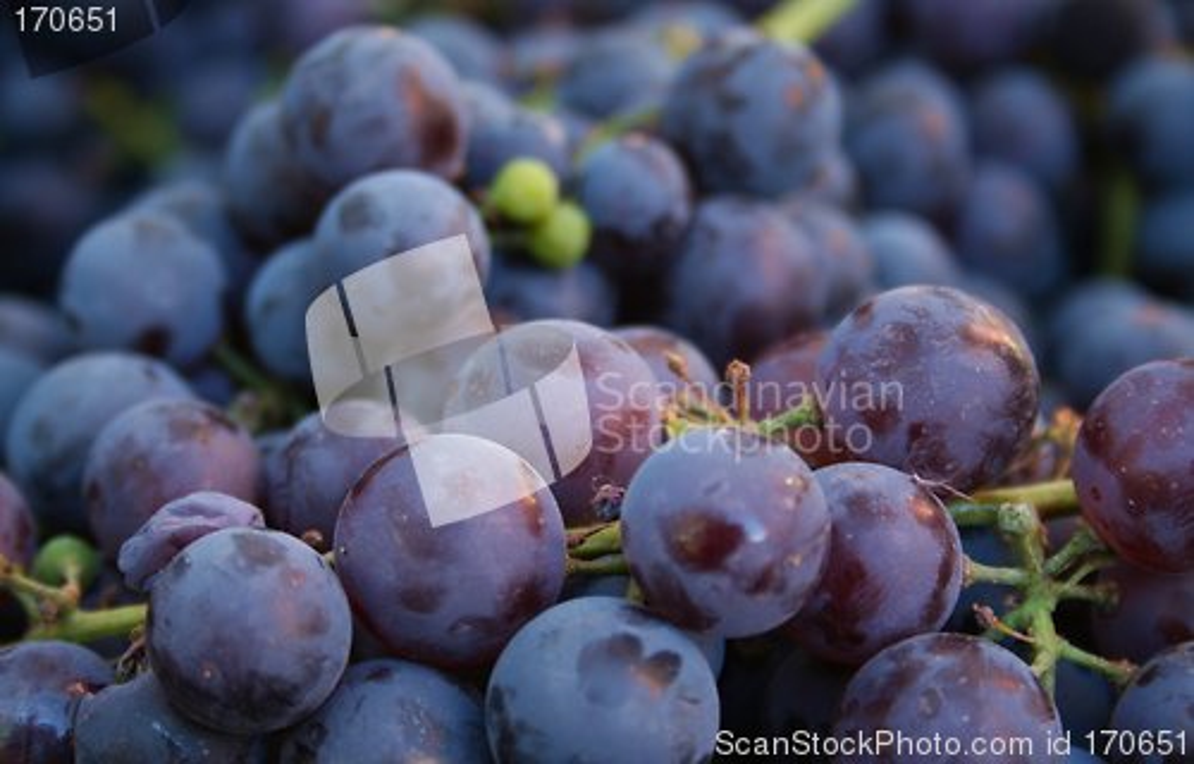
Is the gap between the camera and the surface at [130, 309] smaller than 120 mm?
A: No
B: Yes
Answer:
A
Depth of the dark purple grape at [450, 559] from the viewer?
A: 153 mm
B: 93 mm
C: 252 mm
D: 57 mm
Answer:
A
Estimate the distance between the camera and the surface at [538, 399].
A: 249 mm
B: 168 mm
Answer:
B
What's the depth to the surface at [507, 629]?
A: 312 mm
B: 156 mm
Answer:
B
